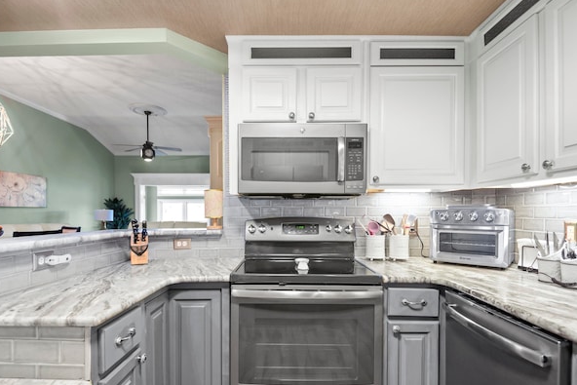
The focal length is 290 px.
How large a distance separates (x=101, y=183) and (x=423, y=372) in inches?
267

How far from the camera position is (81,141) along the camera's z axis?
18.3ft

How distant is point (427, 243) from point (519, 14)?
4.50ft

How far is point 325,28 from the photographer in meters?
1.74

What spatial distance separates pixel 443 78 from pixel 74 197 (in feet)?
19.8

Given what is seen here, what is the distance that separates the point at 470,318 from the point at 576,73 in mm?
1052

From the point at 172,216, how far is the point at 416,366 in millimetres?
8520

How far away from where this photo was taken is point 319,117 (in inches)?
70.0

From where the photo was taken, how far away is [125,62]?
3072mm

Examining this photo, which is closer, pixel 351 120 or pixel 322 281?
pixel 322 281

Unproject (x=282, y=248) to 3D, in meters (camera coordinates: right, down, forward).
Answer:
(-0.04, 0.36, 1.89)

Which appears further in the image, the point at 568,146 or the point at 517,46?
the point at 517,46

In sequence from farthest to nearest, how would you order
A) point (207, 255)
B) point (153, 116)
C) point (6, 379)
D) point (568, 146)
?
point (153, 116) > point (207, 255) > point (568, 146) > point (6, 379)

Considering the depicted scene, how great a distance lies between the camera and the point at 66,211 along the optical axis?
16.7ft

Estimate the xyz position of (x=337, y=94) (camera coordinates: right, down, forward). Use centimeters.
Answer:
(30, -59, 178)

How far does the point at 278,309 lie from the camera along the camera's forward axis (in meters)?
1.44

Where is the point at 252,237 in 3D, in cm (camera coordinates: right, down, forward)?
(-23, 29, 188)

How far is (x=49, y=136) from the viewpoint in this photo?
476 cm

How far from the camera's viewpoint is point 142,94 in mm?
4108

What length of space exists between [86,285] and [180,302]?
1.42 ft

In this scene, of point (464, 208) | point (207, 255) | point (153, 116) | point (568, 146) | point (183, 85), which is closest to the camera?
point (568, 146)

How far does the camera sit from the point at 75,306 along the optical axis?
98 centimetres

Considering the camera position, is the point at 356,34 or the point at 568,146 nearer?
the point at 568,146
